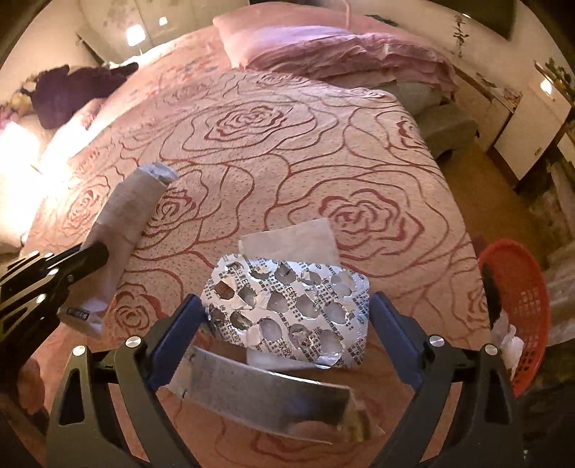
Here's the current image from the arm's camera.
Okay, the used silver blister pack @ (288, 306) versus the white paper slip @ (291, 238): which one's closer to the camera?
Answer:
The used silver blister pack is the nearer one.
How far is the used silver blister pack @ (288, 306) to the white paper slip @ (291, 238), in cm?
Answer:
Somewhere around 4.4 centimetres.
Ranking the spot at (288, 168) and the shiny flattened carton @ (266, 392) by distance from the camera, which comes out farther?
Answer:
The spot at (288, 168), it's more distant.
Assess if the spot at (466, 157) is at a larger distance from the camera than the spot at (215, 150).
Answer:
yep
